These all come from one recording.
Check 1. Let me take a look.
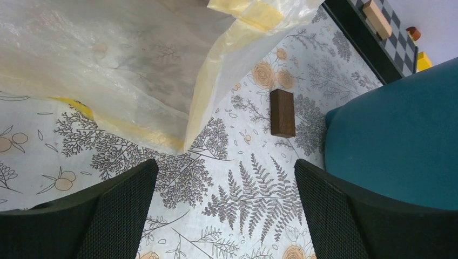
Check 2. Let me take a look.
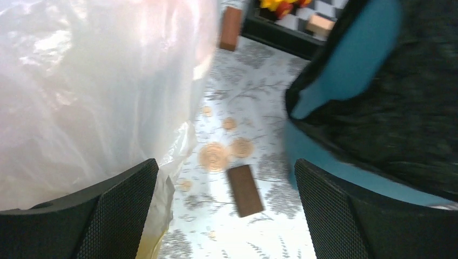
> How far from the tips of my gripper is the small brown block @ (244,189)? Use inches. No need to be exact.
~6 inches
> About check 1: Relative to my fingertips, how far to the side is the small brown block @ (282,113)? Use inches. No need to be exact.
right by 3 inches
